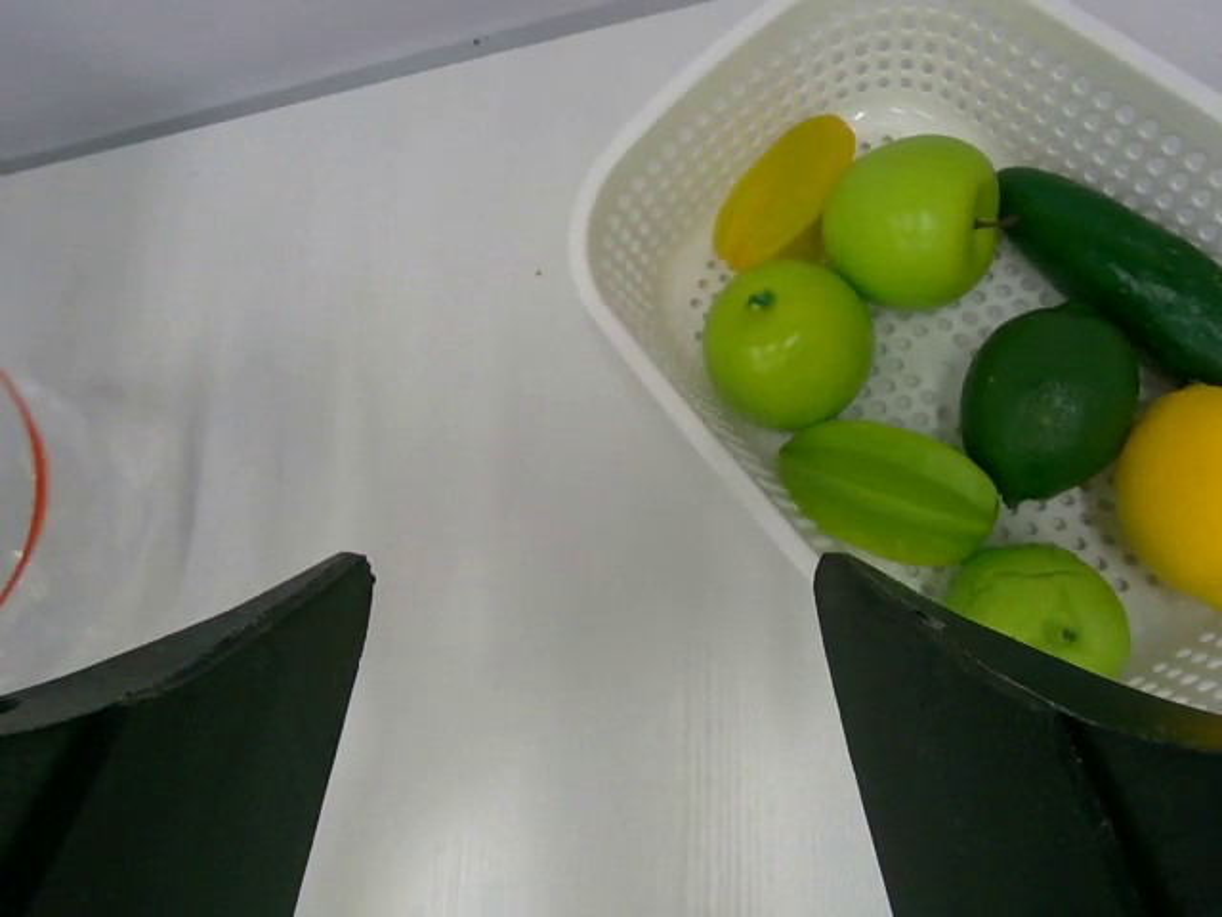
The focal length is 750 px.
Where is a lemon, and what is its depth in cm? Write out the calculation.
Location: (1169, 469)
Edges: (1168, 396), (1168, 583)
Span in pixels = 583 − 396 = 187 px
True span ≈ 7.5 cm
Depth = focal length × true span / span in pixels = 750 × 7.5 / 187 = 30.1 cm
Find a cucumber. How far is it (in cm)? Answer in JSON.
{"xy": [1104, 256], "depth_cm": 32.5}
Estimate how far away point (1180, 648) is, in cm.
30.4
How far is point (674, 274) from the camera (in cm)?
43.3
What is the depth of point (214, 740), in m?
0.089
